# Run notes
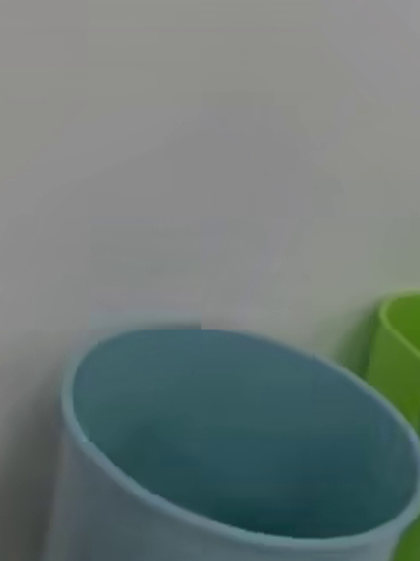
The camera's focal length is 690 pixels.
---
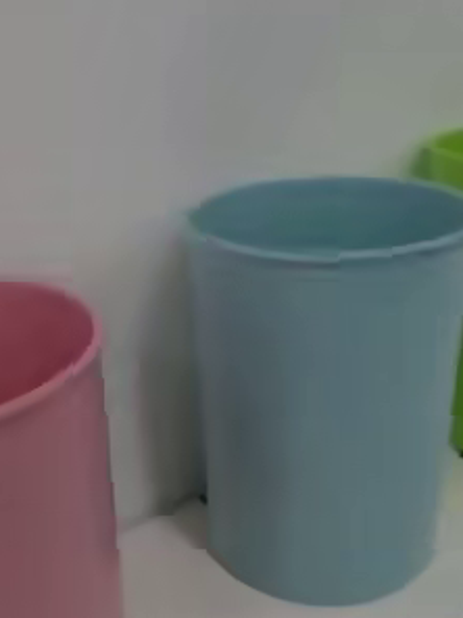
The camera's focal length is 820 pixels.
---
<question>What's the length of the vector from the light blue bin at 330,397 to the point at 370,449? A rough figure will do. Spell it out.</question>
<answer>Four centimetres</answer>
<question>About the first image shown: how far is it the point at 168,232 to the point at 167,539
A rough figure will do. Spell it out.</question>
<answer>Seventeen centimetres</answer>
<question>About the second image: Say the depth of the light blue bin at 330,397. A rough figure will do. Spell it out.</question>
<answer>Forty-three centimetres</answer>
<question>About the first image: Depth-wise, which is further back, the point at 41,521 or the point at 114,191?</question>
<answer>The point at 41,521</answer>
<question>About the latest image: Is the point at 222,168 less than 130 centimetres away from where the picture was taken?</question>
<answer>Yes</answer>
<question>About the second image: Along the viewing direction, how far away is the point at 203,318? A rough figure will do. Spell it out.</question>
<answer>Forty-six centimetres</answer>
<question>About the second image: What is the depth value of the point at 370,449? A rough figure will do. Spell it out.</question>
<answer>Forty-five centimetres</answer>
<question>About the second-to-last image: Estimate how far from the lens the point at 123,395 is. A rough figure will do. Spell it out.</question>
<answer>Thirty-eight centimetres</answer>
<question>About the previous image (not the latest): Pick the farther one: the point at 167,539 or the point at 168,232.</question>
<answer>The point at 168,232</answer>
